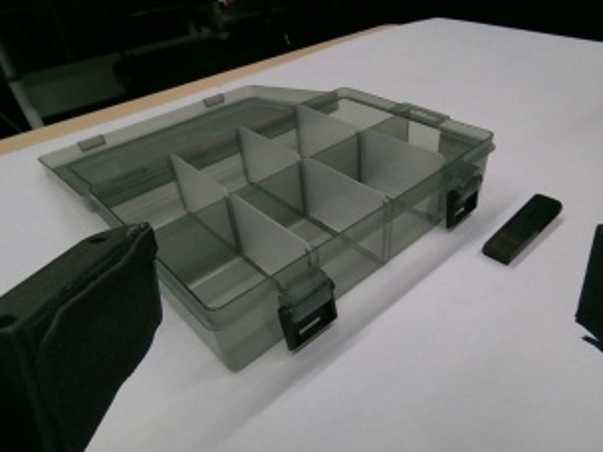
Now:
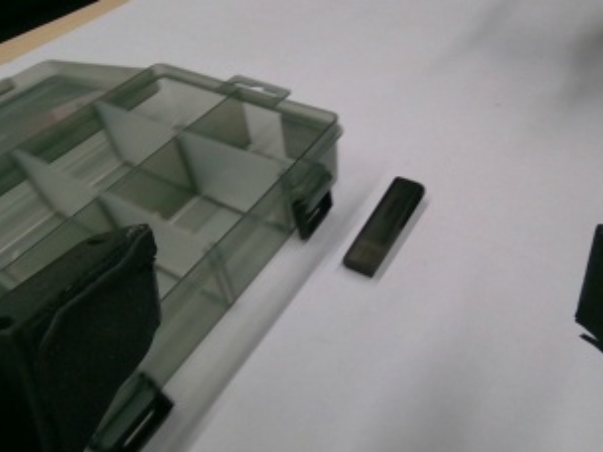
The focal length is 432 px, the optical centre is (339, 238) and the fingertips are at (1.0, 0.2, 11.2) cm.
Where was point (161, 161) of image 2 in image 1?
[338, 154]
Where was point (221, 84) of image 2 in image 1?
[394, 105]
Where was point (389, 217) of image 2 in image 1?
[528, 221]
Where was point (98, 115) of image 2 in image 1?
[295, 117]
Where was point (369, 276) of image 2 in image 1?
[505, 264]
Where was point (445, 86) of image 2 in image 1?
[587, 136]
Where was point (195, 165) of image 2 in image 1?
[367, 158]
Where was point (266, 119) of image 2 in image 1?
[427, 135]
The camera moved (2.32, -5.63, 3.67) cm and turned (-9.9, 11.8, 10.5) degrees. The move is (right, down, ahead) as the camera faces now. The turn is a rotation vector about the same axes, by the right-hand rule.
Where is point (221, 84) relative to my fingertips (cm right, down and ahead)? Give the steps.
Match in image 1: (394, 105)
Lens distortion: small
With the camera's turn undone = (394, 105) rotated by (9.9, -11.8, -10.5) degrees = (271, 18)
Shift in y = 18 - 84 = -66 px
Pixels from centre = 18 - 238 = -220 px
Depth = (focal length * move down - pixels from centre * move ahead) / shift = (432 * (-5.63) - (-220) * 3.67) / (-66) = (-2432.16 - (-807.4)) / (-66) = -1624.76 / (-66) = 24.6 cm
Right of the camera = (x - centre x) * depth / focal length = (221 - 339) * 24.6 / 432 = -6.7 cm
Down from the camera = (y - centre y) * depth / focal length = (84 - 238) * 24.6 / 432 = -8.8 cm
Offset = (right, down, depth) - fingertips = (-6.7, -8.8, 24.6) - (1.0, 0.2, 11.2) = (-7.7, -9.0, 13.4) cm
Is that point where the fingertips would close? no
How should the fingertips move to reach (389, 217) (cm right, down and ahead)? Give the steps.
Match in image 1: (528, 221)
Lens distortion: small
With the camera's turn undone = (528, 221) rotated by (9.9, -11.8, -10.5) degrees = (421, 123)
Shift in y = 123 - 217 = -94 px
Pixels from centre = 123 - 238 = -115 px
Depth = (focal length * move down - pixels from centre * move ahead) / shift = (432 * (-5.63) - (-115) * 3.67) / (-94) = (-2432.16 - (-422.05)) / (-94) = -2010.11 / (-94) = 21.4 cm
Right of the camera = (x - centre x) * depth / focal length = (389 - 339) * 21.4 / 432 = 2.5 cm
Down from the camera = (y - centre y) * depth / focal length = (217 - 238) * 21.4 / 432 = -1.0 cm
Offset = (right, down, depth) - fingertips = (2.5, -1.0, 21.4) - (1.0, 0.2, 11.2) = (1.5, -1.2, 10.2) cm
Is that point where the fingertips would close? no
